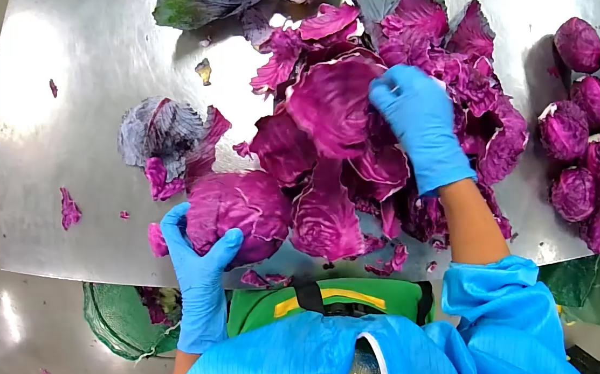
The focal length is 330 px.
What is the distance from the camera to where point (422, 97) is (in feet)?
1.012

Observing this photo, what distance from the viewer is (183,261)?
342 mm

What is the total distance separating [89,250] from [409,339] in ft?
1.625

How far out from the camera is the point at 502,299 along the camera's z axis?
26.7 cm

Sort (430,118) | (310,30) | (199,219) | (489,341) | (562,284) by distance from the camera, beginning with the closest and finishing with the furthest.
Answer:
(489,341) → (430,118) → (199,219) → (310,30) → (562,284)

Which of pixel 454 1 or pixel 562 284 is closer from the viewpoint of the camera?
pixel 454 1

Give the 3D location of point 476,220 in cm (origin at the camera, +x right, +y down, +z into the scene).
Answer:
(18.3, 3.3, 30.8)

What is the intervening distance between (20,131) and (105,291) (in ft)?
1.378

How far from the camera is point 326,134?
0.365m

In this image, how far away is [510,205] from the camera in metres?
0.460

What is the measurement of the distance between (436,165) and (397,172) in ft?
0.364

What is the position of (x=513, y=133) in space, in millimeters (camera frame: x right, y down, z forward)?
(307, -79, 399)

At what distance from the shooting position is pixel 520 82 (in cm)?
45.0

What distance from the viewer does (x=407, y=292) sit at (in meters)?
0.441

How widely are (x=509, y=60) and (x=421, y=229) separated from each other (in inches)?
12.99

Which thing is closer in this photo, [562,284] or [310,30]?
[310,30]

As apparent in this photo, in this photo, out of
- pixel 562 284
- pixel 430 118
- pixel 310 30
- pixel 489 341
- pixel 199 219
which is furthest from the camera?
pixel 562 284

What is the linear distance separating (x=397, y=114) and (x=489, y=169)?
9.11 inches

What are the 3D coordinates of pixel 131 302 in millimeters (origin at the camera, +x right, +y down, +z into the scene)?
(-435, 301, 746)

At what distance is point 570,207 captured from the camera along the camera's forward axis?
0.404 meters

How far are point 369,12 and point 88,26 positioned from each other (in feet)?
1.552

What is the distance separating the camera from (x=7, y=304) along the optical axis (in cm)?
124.9
